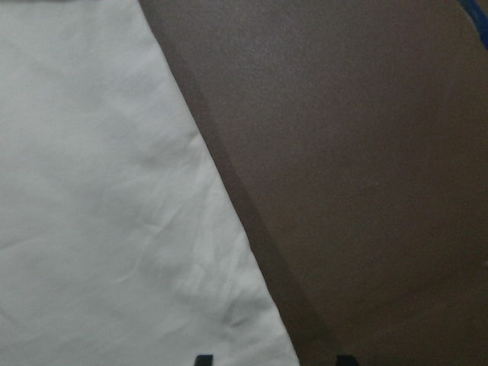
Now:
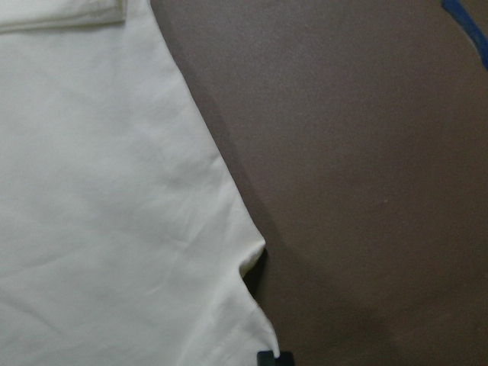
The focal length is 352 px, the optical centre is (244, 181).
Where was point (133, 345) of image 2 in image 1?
[98, 338]
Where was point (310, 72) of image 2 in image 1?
[298, 47]
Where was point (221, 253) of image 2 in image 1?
[197, 239]
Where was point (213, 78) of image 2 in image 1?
[194, 52]
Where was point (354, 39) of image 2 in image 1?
[345, 13]
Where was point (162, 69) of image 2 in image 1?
[140, 41]
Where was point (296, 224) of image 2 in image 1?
[279, 208]
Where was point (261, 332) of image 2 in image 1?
[238, 324]
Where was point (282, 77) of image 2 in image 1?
[268, 52]
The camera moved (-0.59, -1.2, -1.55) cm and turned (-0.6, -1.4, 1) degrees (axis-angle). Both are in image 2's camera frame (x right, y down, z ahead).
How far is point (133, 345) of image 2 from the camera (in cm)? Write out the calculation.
Match in image 1: (98, 338)
Lens distortion: small
Corrected for the turn = (98, 338) rotated by (0.6, 1.4, -1) degrees = (111, 335)
Shift in x = 111 − 133 = -22 px
Pixels from centre = 111 − 244 = -133 px
Depth = (focal length × move right − pixels from centre × move ahead) / shift = (352 × (-0.59) − (-133) × (-1.55)) / (-22) = (-207.68 − 206.15) / (-22) = -413.83 / (-22) = 18.8 cm
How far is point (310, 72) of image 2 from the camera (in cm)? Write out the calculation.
Match in image 1: (298, 47)
Lens distortion: small
Corrected for the turn = (298, 47) rotated by (0.6, 1.4, -1) degrees = (305, 41)
Shift in y = 41 − 72 = -31 px
Pixels from centre = 41 − 181 = -140 px
Depth = (focal length × move down − pixels from centre × move ahead) / shift = (352 × (-1.2) − (-140) × (-1.55)) / (-31) = (-422.4 − 217) / (-31) = -639.4 / (-31) = 20.6 cm
